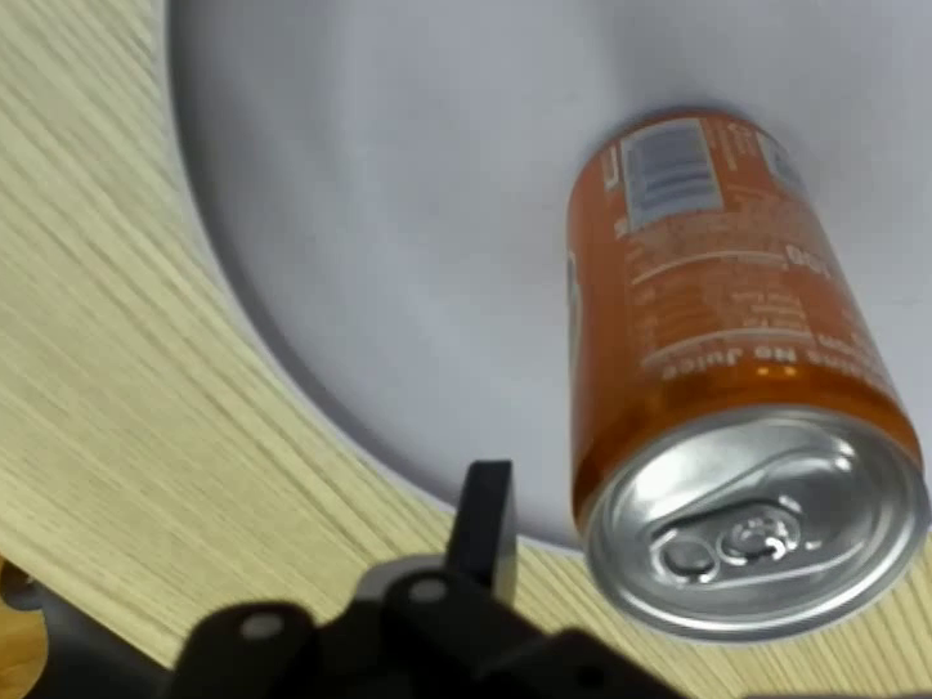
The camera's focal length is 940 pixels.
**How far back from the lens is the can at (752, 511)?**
143 mm

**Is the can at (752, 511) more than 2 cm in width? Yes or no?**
yes

